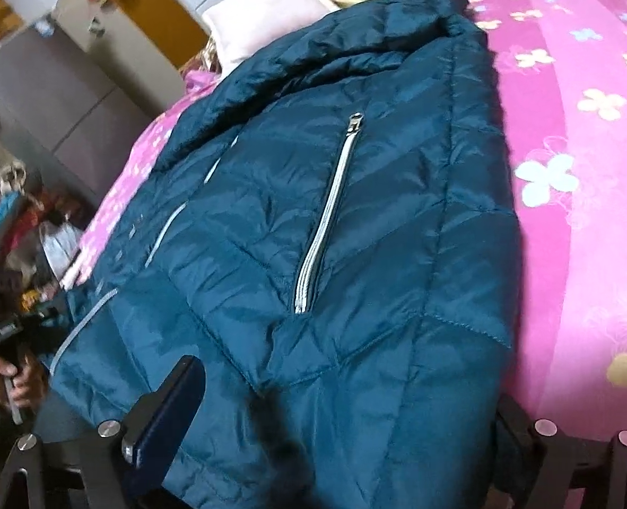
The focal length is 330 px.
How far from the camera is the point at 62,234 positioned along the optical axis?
1.208 m

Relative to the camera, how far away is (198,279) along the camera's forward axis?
209 mm

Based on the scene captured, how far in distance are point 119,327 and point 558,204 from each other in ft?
0.918

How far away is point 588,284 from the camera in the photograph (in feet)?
0.328

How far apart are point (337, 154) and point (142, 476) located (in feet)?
0.723

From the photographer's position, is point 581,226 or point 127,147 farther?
point 127,147

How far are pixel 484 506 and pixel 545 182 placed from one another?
0.154 meters

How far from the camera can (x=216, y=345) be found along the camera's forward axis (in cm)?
16.5

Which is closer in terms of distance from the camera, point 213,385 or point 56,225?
point 213,385

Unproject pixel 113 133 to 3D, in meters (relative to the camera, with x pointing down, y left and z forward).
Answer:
(-0.653, 1.060, 1.422)

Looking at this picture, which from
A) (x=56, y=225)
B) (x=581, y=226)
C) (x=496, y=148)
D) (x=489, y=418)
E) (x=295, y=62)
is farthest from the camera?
(x=56, y=225)

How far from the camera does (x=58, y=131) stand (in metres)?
1.143

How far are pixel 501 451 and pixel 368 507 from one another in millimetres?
46

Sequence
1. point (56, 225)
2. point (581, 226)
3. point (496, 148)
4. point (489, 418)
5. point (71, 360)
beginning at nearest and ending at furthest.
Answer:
point (489, 418)
point (581, 226)
point (496, 148)
point (71, 360)
point (56, 225)

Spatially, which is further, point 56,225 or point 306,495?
point 56,225

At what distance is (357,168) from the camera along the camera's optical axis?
0.205m

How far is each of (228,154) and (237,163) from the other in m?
0.049

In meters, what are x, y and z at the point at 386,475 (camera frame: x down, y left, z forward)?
(0.069, -0.023, 0.084)

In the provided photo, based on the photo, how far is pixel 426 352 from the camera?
10.6 centimetres

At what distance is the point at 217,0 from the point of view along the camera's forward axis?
113.4 cm

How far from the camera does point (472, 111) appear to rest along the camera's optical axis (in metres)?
0.169

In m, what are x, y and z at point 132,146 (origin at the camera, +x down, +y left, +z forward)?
(-0.597, 0.979, 1.511)

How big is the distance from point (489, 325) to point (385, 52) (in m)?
0.285
